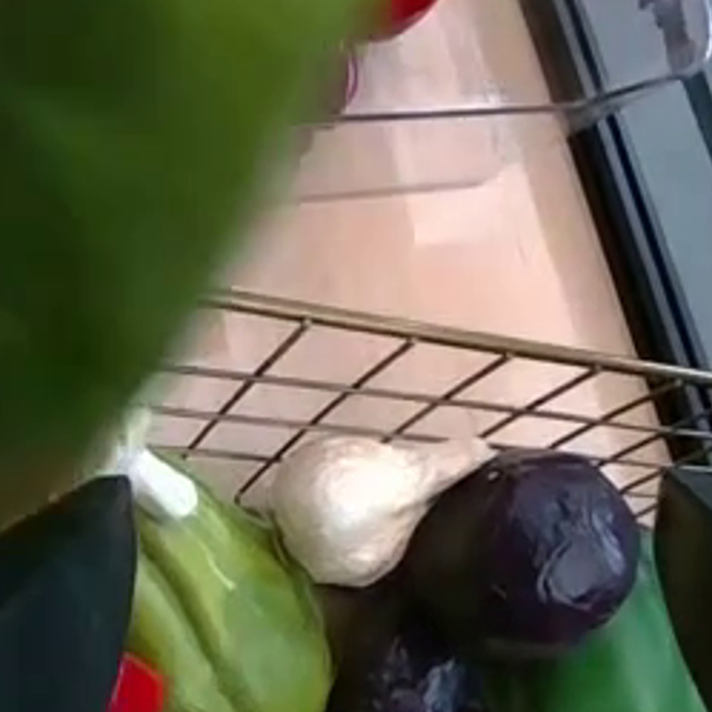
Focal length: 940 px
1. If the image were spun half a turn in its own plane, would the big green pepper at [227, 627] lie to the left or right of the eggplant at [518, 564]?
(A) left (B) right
B
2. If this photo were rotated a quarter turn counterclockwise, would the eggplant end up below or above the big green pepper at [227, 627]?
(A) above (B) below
A
